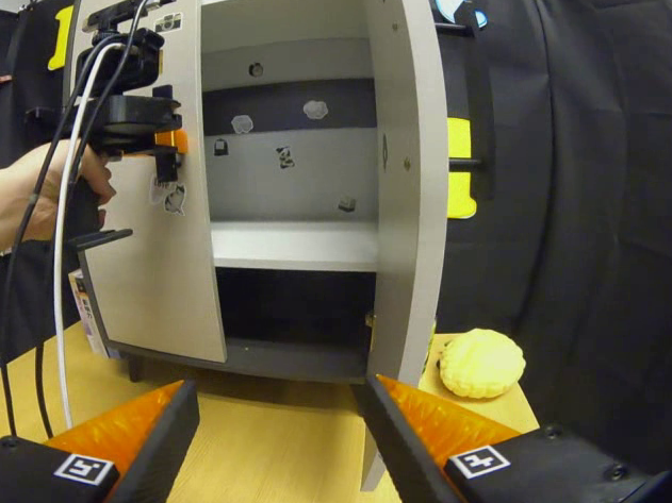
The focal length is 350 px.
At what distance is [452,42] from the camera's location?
2.254 feet

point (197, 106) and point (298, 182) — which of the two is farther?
point (298, 182)

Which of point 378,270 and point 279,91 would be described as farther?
point 279,91

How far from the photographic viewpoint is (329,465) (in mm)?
420

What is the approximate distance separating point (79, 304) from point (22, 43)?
96.2 cm

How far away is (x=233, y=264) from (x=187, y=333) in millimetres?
166

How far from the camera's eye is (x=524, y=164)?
0.80 metres

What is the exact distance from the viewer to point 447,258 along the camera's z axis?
0.89 metres

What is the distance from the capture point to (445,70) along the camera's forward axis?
2.352 ft

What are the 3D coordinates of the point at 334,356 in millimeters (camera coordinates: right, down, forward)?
(3, 199, 544)

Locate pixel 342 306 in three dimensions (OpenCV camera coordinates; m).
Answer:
(0.016, 0.135, 0.727)

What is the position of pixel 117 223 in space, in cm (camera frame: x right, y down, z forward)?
(-31.9, -4.4, 42.5)

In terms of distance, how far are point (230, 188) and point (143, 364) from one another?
1.580ft

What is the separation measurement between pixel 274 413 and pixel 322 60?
0.76 metres

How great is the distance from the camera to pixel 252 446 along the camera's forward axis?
1.477ft

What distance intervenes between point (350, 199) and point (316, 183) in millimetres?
77

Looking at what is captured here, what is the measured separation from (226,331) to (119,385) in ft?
0.92

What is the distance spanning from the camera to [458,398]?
1.884 feet

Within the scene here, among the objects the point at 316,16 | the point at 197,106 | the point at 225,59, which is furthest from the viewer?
the point at 225,59

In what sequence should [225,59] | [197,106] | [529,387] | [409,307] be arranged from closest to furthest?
[409,307]
[197,106]
[225,59]
[529,387]

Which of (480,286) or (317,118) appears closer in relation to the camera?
(317,118)

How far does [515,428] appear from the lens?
478mm

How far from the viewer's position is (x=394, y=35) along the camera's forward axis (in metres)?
0.17
